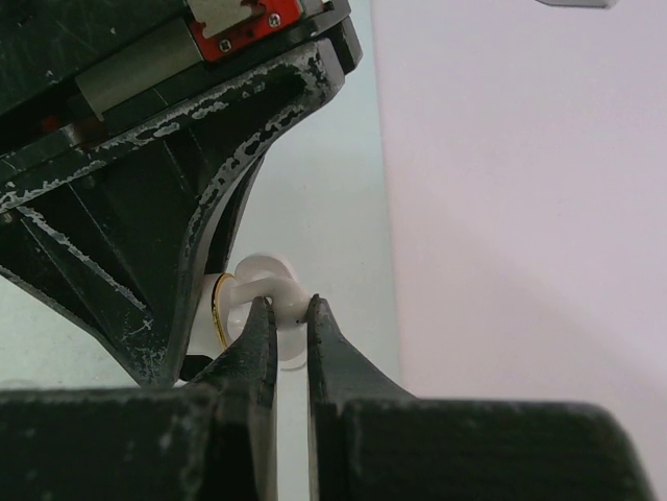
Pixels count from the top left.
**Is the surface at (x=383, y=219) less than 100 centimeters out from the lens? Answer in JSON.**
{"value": true}

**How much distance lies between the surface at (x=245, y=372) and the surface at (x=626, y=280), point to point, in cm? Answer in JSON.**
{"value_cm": 63.7}

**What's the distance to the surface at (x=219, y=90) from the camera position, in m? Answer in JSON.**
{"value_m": 0.081}

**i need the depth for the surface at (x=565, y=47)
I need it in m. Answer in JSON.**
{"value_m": 0.601}

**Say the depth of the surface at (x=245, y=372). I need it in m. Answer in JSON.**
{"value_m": 0.084}

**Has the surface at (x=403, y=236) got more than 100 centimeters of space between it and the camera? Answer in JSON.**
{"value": false}

